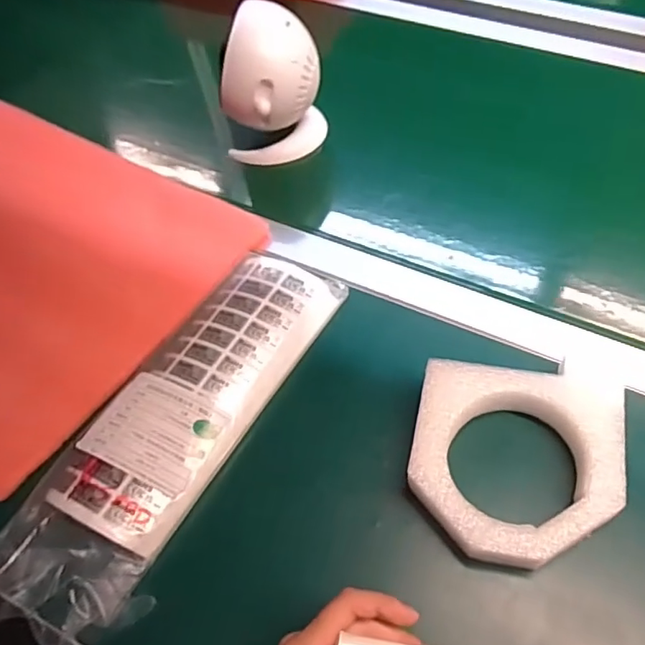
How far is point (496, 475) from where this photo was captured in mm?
398

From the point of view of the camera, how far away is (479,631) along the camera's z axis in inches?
12.96

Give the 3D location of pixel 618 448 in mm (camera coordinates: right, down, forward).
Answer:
(206, 88, 349)

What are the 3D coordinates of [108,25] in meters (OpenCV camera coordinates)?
(-0.388, -0.548, 1.160)

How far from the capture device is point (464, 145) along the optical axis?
753 mm

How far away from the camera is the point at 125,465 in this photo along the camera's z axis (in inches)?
16.28

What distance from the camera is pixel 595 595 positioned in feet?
1.079

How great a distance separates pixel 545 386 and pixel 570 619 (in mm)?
160

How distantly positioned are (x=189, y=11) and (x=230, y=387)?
85.2 centimetres

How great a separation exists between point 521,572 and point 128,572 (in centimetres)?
26.8

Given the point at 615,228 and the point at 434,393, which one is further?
the point at 615,228

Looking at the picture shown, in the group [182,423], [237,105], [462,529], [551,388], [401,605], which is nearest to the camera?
[401,605]

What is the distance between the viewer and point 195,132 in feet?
4.306

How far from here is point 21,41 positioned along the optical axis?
1.467 meters

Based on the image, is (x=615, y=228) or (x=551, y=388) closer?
(x=551, y=388)

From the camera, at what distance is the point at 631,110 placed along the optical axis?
697 millimetres

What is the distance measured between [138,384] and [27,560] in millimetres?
141

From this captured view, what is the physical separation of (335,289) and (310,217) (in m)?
0.229

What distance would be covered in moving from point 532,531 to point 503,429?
0.089 meters

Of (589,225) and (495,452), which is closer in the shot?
(495,452)

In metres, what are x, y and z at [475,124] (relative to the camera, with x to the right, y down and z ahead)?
(0.212, -0.263, 0.747)

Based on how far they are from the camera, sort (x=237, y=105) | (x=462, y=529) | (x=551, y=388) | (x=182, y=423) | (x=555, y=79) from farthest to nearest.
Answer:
1. (x=555, y=79)
2. (x=237, y=105)
3. (x=182, y=423)
4. (x=551, y=388)
5. (x=462, y=529)

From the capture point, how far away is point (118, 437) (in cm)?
42.9
